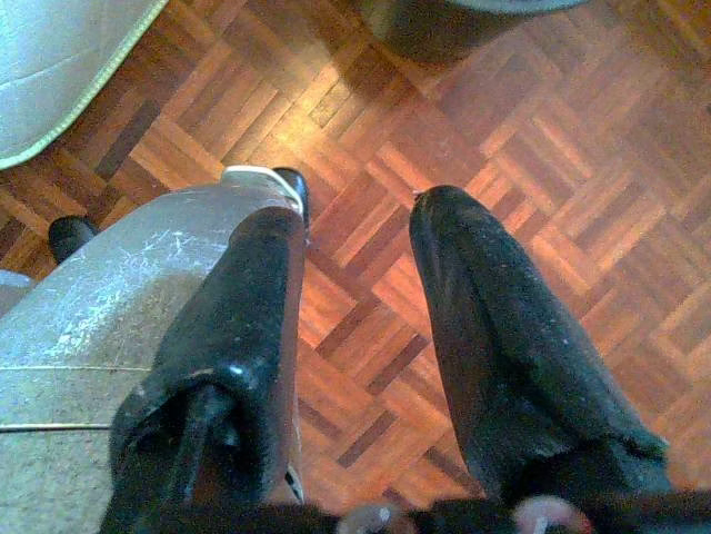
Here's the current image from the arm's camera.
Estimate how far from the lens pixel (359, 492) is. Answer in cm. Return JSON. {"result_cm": 74.2}
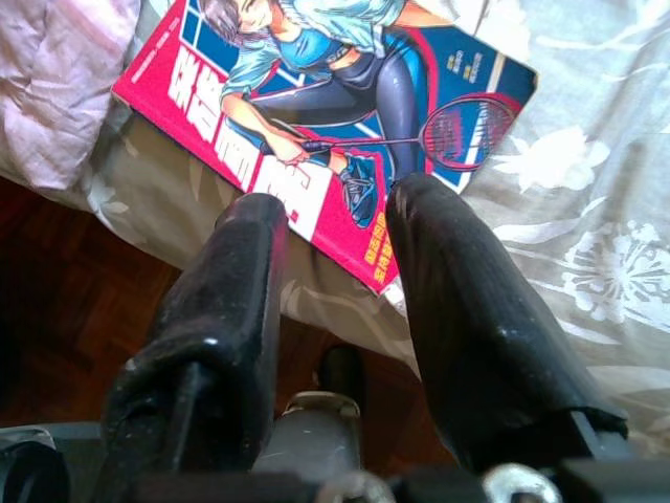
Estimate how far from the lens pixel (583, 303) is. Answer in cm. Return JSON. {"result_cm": 24.1}
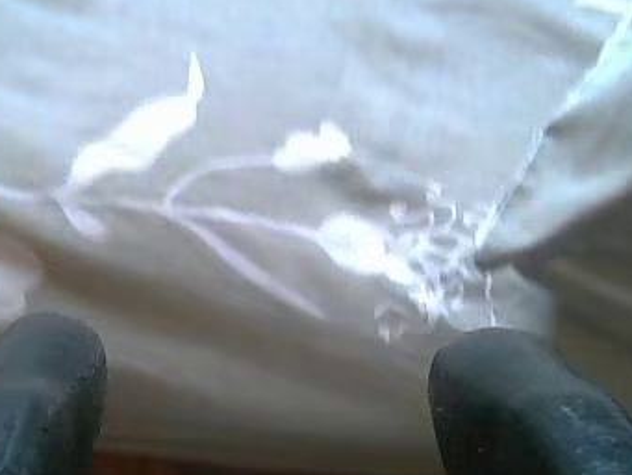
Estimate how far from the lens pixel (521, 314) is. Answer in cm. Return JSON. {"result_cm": 28.7}
